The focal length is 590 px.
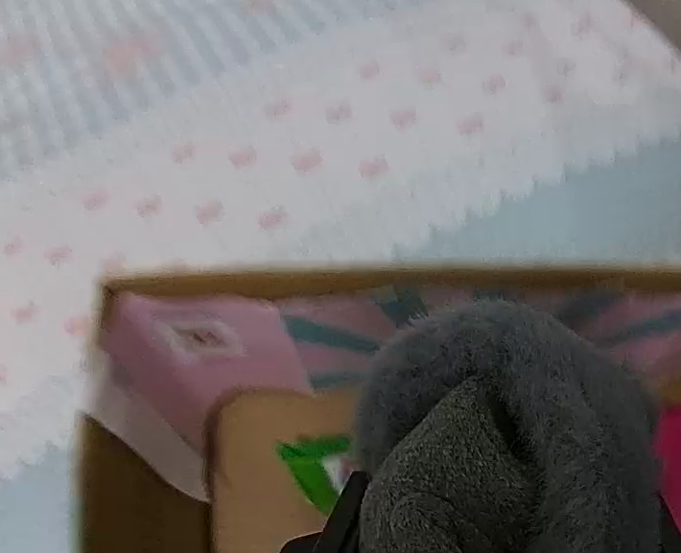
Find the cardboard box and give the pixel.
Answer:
[129,519]

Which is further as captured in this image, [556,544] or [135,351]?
[135,351]

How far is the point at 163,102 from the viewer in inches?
12.91

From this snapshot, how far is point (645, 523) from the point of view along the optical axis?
7.5 cm

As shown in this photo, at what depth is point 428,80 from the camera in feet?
1.032

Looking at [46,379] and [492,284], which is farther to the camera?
[46,379]

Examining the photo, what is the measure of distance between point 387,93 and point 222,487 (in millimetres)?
214

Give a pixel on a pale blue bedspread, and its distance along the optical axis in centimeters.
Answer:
(215, 70), 33.6 centimeters

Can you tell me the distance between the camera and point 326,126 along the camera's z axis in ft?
0.994

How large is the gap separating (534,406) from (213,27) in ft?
1.140

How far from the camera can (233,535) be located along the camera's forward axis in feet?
0.735

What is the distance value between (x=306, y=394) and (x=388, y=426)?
13.9 cm

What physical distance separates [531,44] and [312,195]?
0.541 ft

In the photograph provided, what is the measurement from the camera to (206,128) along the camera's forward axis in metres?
0.312

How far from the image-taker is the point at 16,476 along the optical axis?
0.771 feet

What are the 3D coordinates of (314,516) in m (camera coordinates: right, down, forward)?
(-0.014, 0.094, 0.222)

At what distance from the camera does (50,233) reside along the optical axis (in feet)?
0.959

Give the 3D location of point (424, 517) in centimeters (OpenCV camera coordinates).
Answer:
(1.3, 3.9, 9.0)

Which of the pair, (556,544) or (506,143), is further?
(506,143)
